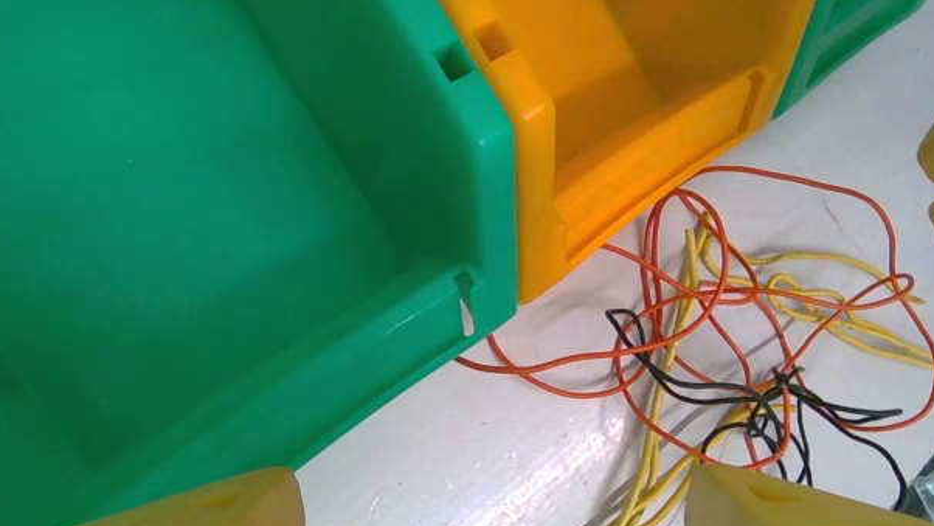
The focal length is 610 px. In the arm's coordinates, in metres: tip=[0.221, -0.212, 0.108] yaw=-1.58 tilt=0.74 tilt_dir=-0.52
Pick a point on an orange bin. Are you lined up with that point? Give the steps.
Orange bin: at (632, 27)
Spot straight below the gripper: (363, 445)
Error right in the image ≈ 0.092 m
Error up in the image ≈ 0.147 m
Image right, in the arm's axes = (cos(yaw), sin(yaw)) = (cos(-1.58), sin(-1.58)) = (-0.009, -1.000)
Image up, in the arm's axes = (-sin(yaw), cos(yaw)) = (1.000, -0.009)
Move = error right × image right + error up × image up = 0.092 × (-0.009, -1.000) + 0.147 × (1.000, -0.009) = (0.146, -0.093) m
New position = tip + move = (0.221, -0.212) + (0.146, -0.093) = (0.367, -0.305) m
Distance to move = √(0.146² + (-0.093)²) = 0.173 m
Lined up (within 0.02 m)? 0.173 ≥ 0.02, so no
